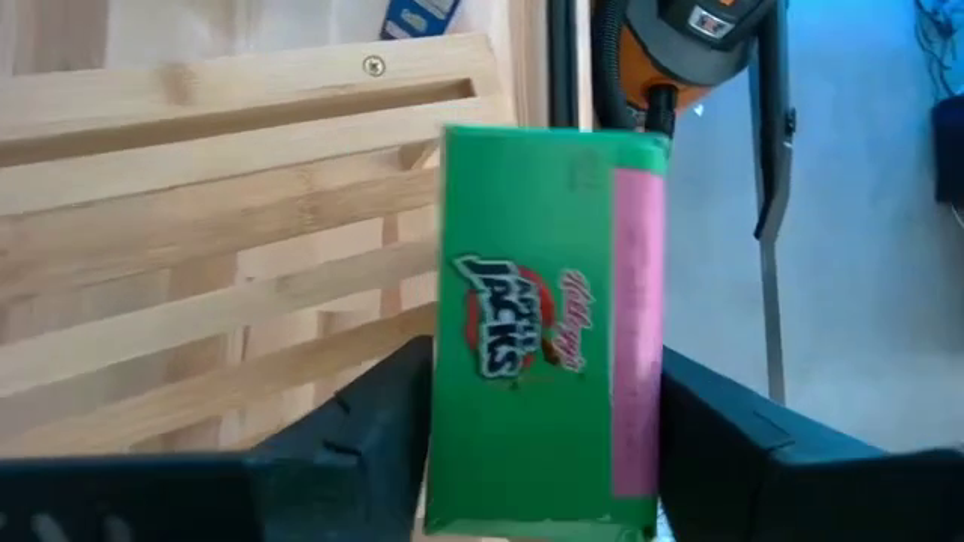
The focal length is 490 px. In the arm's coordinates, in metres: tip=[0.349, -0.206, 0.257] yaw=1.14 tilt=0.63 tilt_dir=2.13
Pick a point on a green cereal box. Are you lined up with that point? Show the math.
Green cereal box: at (546, 325)
Where the gripper would land if lowered vertically: (538, 354)
Gap right in the picture ≈ -0.013 m
Gap up in the picture ≈ 0.005 m
Picture right, in the arm's axes = (cos(yaw), sin(yaw)) = (cos(1.14), sin(1.14)) = (0.418, 0.909)
Picture up, in the arm's axes = (-sin(yaw), cos(yaw)) = (-0.909, 0.418)
Move = gap right × picture right + gap up × picture up = -0.013 × (0.418, 0.909) + 0.005 × (-0.909, 0.418) = (-0.010, -0.010) m
Target = tip + move = (0.349, -0.206) + (-0.010, -0.010) = (0.339, -0.216) m
Distance to move = √((-0.010)² + (-0.010)²) = 0.014 m
Lined up (within 0.02 m)? 0.014 < 0.02, so yes
